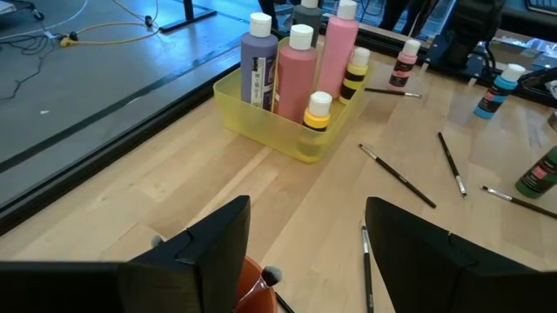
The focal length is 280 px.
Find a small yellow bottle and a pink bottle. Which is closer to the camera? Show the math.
Small yellow bottle: at (357, 69), depth: about 47.7 cm
Pink bottle: at (297, 55), depth: about 34.3 cm
Depths: 34.3 < 47.7
Answer: pink bottle
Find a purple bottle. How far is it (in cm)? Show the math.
Pixel: (259, 43)
Opposite edges: (241, 62), (275, 62)
Apparent span = 275 - 241 = 34 px
Physical span: about 4.6 cm
Distance from the camera = focal length * physical span / apparent span = 280 * 4.6 / 34 = 37.9 cm
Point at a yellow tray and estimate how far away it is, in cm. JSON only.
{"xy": [302, 143], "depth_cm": 38.0}
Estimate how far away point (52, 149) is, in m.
1.48
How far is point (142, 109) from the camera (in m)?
1.79
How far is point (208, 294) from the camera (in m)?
0.06
